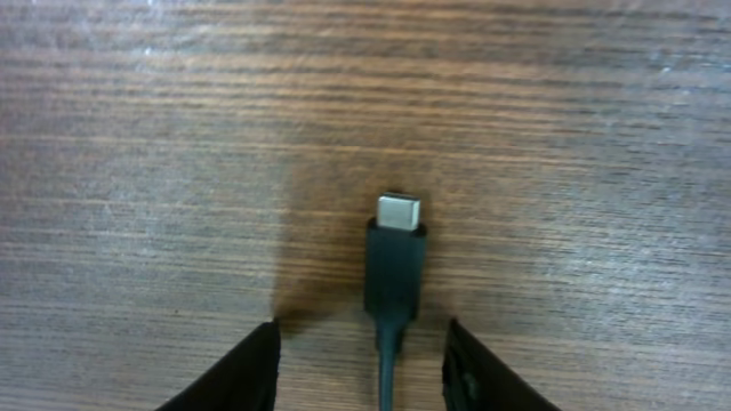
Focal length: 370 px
how far point (x=324, y=387) from point (x=487, y=337)
(Unit: metres) Answer in JSON. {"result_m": 0.050}
how far point (x=498, y=114) from point (x=268, y=203)
(Unit: metres) Answer in JSON. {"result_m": 0.048}
how far point (x=706, y=291) from point (x=211, y=273)
(Unit: metres) Answer in JSON. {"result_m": 0.113}
I'd like to know how much farther point (x=324, y=387) is than point (x=268, y=203) from where the camera is. (Unit: metres) Answer in JSON. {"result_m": 0.031}
Which is closer to the camera if you compare point (x=498, y=114) and point (x=211, y=273)? Answer in JSON. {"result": "point (x=498, y=114)"}
does point (x=706, y=291) exceed 0.2 metres in distance from the camera
Answer in JSON. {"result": false}
